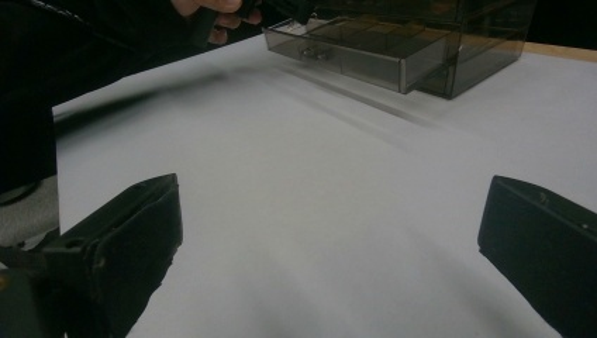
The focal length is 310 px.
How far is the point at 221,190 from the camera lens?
9.60 inches

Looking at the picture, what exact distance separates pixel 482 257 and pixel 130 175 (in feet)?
0.93

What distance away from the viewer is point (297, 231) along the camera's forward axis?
200 mm

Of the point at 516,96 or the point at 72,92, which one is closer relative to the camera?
the point at 516,96

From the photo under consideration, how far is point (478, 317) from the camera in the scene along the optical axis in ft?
0.47

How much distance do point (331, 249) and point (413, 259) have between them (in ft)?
0.15

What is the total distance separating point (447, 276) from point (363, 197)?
2.86 inches

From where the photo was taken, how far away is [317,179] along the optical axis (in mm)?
237

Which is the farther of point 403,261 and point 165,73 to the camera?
point 165,73

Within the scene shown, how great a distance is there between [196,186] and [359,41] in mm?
247

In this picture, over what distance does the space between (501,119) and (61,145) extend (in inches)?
18.01

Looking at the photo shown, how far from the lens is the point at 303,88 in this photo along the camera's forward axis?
0.37 m

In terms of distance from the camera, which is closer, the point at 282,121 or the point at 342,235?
the point at 342,235

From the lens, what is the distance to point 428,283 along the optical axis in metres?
0.16

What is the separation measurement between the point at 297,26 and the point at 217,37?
0.349 ft

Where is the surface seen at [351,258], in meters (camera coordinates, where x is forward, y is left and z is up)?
(0.179, -0.031, -0.052)

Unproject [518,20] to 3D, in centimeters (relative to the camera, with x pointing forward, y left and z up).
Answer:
(31.1, -22.7, 15.2)

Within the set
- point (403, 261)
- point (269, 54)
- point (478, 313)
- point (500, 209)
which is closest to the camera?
point (500, 209)

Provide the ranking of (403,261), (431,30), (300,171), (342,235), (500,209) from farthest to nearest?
(431,30), (300,171), (342,235), (403,261), (500,209)

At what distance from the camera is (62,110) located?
43.8 cm

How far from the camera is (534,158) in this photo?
220mm

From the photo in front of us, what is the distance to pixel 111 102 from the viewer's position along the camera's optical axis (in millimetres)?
433

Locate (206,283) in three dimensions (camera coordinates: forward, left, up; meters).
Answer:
(0.179, 0.054, -0.068)
